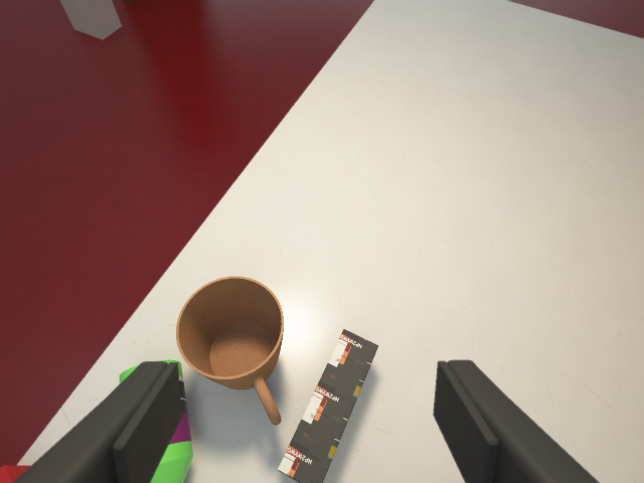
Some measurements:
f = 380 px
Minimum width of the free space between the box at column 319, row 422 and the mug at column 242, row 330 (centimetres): 1.6cm
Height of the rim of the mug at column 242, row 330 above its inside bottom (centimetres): 9.7cm
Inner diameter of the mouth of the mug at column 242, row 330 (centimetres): 9.0cm
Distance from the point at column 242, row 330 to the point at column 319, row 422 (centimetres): 14.0cm
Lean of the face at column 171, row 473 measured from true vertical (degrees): 41 degrees
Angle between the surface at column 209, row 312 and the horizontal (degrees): 85 degrees
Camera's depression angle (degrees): 59 degrees
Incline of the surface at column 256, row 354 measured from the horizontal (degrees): 0 degrees
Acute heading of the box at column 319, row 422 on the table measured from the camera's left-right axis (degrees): 64 degrees
